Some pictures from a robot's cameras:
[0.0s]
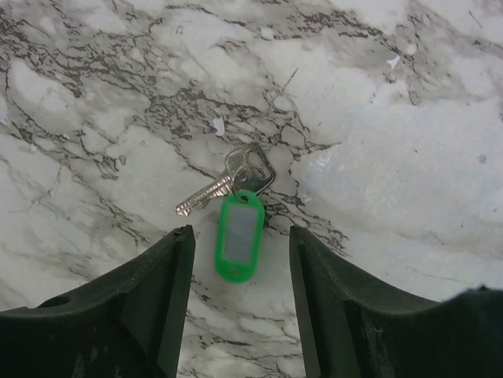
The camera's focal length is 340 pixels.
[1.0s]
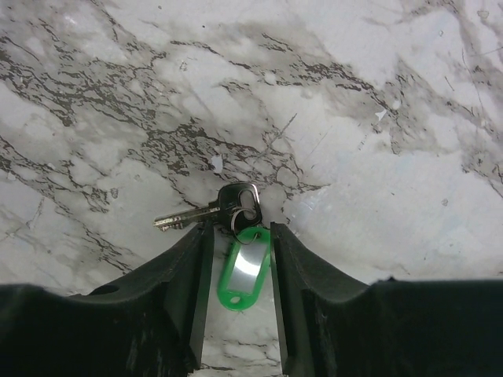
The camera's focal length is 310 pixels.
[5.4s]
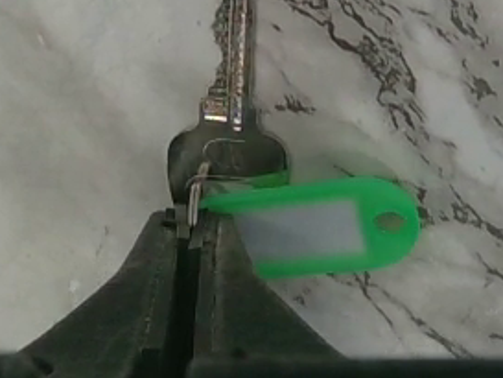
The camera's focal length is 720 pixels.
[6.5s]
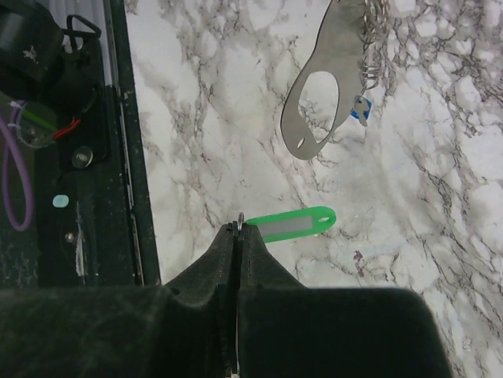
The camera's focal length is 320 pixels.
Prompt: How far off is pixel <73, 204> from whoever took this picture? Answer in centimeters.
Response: 39.0

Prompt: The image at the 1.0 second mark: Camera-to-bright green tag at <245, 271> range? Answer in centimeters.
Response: 15.4

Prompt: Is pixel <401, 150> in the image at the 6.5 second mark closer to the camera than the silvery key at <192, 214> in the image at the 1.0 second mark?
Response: no

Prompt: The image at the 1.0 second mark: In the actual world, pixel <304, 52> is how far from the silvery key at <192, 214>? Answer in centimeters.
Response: 9.3

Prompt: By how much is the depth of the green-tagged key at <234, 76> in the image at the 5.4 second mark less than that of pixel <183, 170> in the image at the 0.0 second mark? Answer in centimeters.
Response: 2.4

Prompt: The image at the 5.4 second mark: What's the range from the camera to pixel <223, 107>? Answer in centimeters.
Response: 14.6

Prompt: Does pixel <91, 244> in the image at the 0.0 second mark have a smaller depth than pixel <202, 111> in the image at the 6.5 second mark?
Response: yes

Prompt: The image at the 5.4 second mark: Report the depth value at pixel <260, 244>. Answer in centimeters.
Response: 15.0

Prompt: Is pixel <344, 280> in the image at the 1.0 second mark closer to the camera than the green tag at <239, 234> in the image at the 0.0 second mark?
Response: yes

